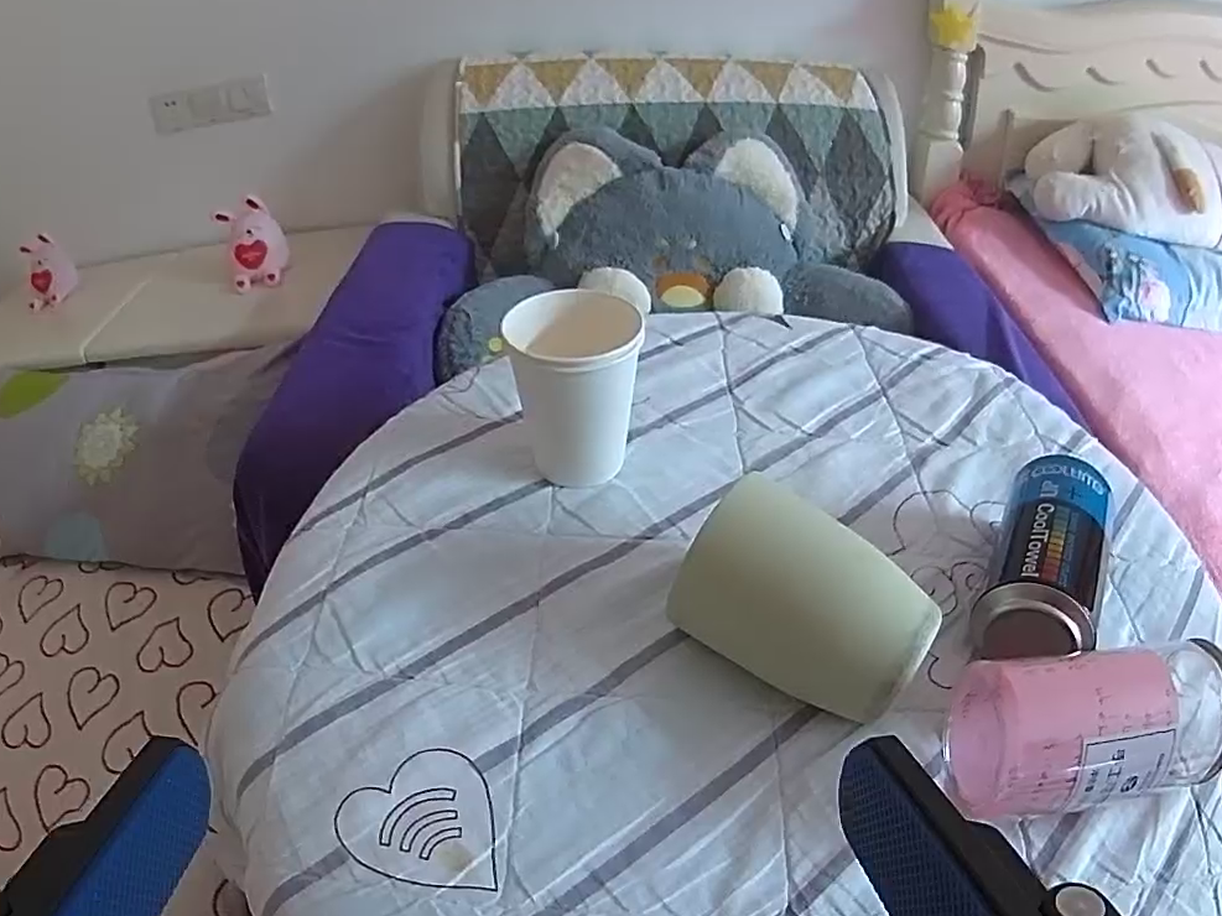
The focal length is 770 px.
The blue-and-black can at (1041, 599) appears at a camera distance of 277 mm.
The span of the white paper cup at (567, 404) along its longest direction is 109 mm.
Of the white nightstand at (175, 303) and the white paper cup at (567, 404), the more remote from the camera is the white nightstand.
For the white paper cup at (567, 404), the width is 61 mm.
